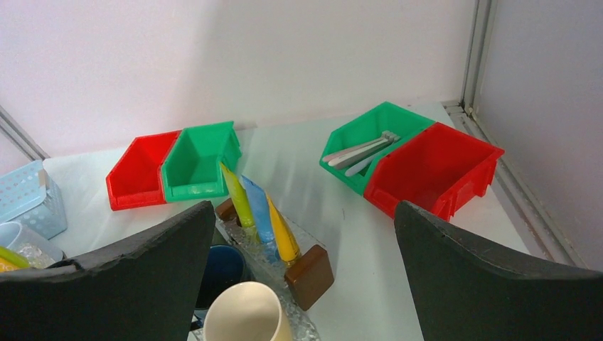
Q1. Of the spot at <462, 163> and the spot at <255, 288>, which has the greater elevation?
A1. The spot at <255, 288>.

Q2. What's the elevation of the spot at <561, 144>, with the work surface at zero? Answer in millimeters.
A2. 65 mm.

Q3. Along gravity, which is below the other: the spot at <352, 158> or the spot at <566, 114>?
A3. The spot at <352, 158>.

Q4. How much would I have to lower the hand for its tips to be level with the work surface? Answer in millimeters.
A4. 286 mm.

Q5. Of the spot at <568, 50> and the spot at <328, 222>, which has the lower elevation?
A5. The spot at <328, 222>.

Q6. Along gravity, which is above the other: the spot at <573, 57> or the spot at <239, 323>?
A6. The spot at <573, 57>.

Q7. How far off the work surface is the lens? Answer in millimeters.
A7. 396 mm.

